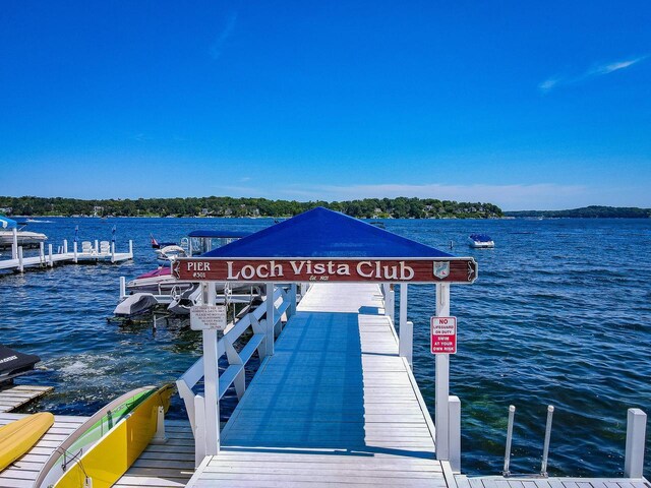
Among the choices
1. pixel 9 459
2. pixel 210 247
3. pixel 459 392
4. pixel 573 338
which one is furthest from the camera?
pixel 210 247

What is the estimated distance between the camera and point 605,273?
38406 millimetres

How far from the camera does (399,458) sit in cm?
653

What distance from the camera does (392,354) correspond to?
36.7 ft

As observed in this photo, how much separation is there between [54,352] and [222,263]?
1268 centimetres

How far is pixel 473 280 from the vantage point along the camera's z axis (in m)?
6.08

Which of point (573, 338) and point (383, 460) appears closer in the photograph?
point (383, 460)

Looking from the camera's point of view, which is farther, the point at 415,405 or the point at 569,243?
the point at 569,243

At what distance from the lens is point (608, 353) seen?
53.5 feet

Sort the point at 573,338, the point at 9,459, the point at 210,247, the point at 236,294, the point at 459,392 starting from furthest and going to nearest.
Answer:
the point at 210,247 → the point at 236,294 → the point at 573,338 → the point at 459,392 → the point at 9,459

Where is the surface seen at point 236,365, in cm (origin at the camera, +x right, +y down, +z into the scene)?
(-160, 218, 900)

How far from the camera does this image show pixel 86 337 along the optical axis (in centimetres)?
1822

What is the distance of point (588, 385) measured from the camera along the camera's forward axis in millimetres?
13117

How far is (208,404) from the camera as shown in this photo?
6.59 meters

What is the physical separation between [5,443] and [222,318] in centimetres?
407

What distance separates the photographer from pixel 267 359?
10773mm

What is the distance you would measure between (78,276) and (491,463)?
32.0 metres

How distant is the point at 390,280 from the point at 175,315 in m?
16.7

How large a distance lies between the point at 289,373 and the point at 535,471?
479cm

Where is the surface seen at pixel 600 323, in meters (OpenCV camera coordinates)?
(11.44, 3.32, 20.84)

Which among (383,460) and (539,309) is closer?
(383,460)

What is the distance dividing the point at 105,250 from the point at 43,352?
28.8m

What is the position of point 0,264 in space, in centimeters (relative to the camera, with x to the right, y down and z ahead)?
(-2165, 139, 3341)
